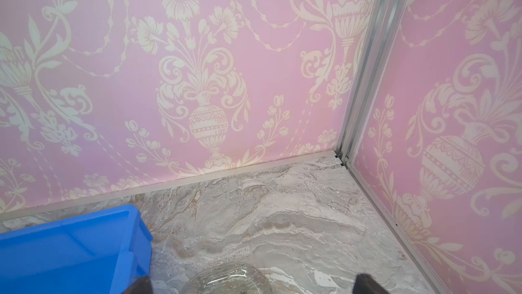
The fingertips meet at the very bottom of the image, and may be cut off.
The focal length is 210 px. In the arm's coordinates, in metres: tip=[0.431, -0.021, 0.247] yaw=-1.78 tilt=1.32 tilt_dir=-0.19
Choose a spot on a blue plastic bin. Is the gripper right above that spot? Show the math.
Blue plastic bin: at (40, 277)
Going straight down, the gripper lands: below the picture
Offset right in the picture ≈ -0.369 m
Offset up in the picture ≈ 0.112 m
Picture right, in the arm's axes = (cos(yaw), sin(yaw)) = (cos(-1.78), sin(-1.78)) = (-0.208, -0.978)
Picture up, in the arm's axes = (-sin(yaw), cos(yaw)) = (0.978, -0.208)
Move = offset right * picture right + offset up * picture up = -0.369 * (-0.208, -0.978) + 0.112 * (0.978, -0.208) = (0.186, 0.338) m
New position = tip + move = (0.431, -0.021) + (0.186, 0.338) = (0.617, 0.317) m
Length of the move = sqrt(0.186^2 + 0.338^2) = 0.386 m
Lined up (within 0.02 m)? 0.386 >= 0.02, so no
